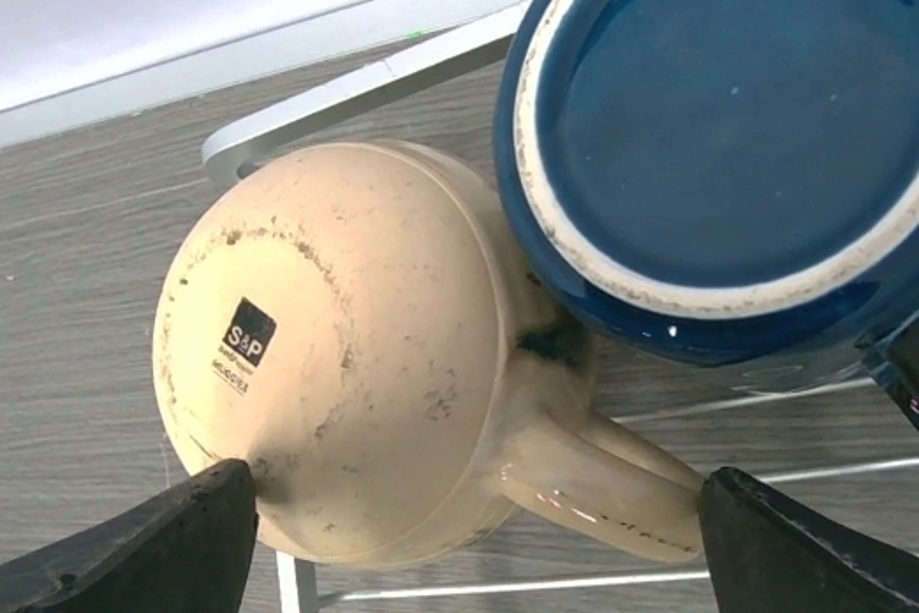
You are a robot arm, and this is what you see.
If this photo were mirrored left to right, would the navy cup located at (x=761, y=108) end up on the right half?
no
If the image were flipped vertically, which would be further left, the tan cup located at (x=372, y=361) or the navy cup located at (x=761, y=108)?
the tan cup
